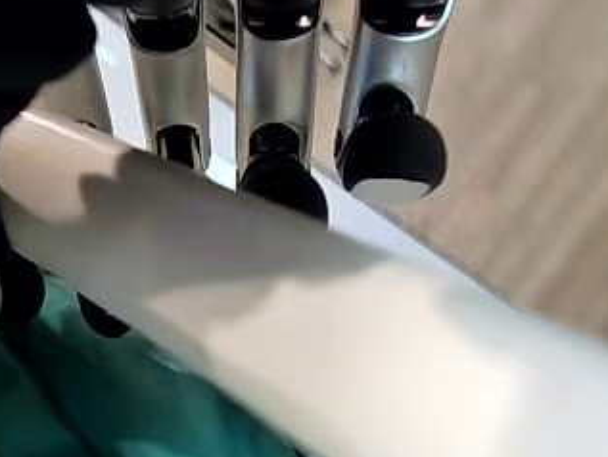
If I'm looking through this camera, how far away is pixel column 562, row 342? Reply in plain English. The camera's distance to pixel column 562, row 342 comes out to 3 inches.
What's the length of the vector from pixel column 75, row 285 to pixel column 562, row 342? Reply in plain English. The real-world distance between pixel column 75, row 285 and pixel column 562, row 342 is approximately 3 inches.
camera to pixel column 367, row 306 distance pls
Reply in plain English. As far as I can tell, pixel column 367, row 306 is 3 inches from the camera.
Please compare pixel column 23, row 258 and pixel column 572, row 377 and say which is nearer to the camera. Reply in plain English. In the comparison between pixel column 23, row 258 and pixel column 572, row 377, the closer to the camera is pixel column 572, row 377.
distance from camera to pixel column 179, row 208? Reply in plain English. Seen from the camera, pixel column 179, row 208 lies at a depth of 4 inches.
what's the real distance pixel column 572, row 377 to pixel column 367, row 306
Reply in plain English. Between pixel column 572, row 377 and pixel column 367, row 306, the distance is 1 inch.
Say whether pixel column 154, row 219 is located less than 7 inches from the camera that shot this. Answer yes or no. Yes.
